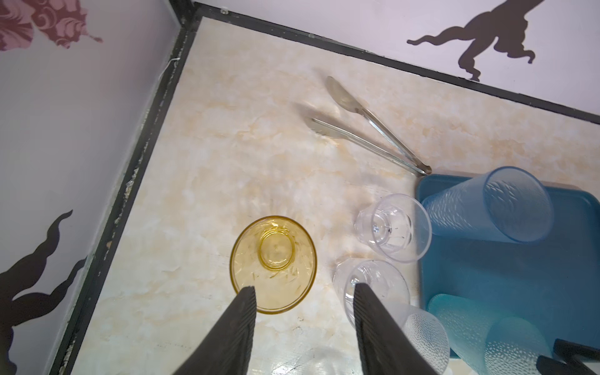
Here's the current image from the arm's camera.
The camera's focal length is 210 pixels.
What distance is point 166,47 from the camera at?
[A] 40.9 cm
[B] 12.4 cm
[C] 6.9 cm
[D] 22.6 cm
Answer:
A
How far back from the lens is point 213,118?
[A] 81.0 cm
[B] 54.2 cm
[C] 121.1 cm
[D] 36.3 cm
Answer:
D
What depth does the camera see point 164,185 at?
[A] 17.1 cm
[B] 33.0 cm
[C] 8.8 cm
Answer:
B
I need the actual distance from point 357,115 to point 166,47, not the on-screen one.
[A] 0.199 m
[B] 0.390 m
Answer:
B
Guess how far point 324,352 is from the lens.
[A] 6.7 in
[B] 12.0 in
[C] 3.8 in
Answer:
B
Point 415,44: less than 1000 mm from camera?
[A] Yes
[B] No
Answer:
A
